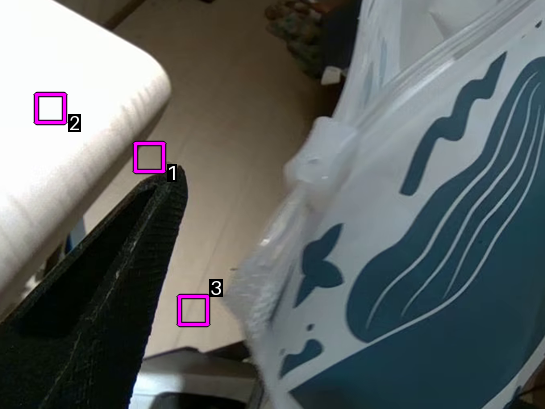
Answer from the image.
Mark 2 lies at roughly 42.4 centimeters from the camera.
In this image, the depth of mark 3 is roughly 116.5 centimeters.
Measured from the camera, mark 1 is 136.6 centimeters away.
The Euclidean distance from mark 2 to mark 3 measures 80.1 centimeters.
